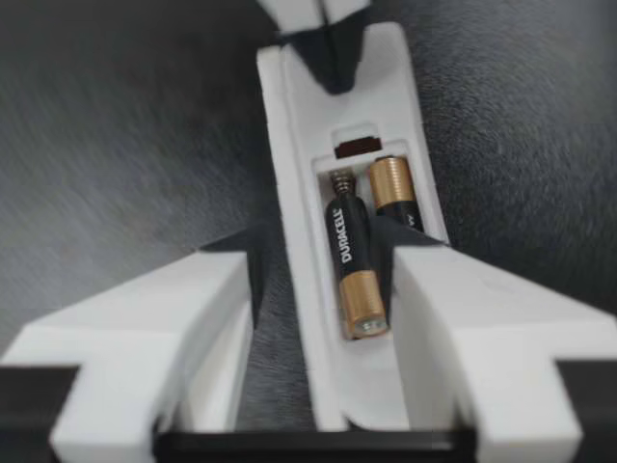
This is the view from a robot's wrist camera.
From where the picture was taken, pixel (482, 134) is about 22.0 centimeters away.
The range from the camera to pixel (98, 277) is 23.0 centimeters.
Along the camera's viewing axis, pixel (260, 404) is 20.7 centimeters out.
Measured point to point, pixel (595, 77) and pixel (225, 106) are 13.7 centimeters apart.
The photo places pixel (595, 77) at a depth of 21.9 centimeters.
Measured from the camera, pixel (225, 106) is 24.0 centimeters away.
